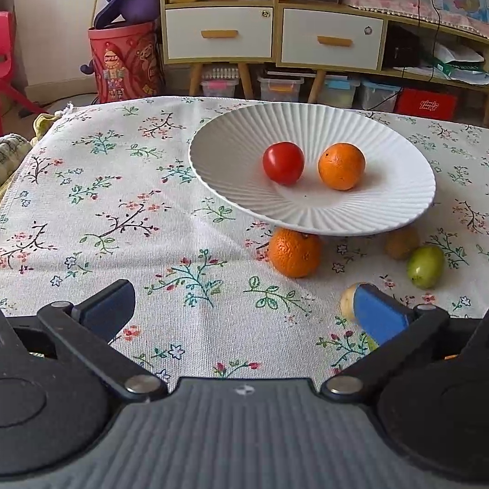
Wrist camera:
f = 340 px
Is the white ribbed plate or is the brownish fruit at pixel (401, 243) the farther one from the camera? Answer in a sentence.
The white ribbed plate is further away.

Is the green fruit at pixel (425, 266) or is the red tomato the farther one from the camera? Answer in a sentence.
The red tomato is further away.

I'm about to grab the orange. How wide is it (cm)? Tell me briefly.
Somewhere near 4.0 centimeters.

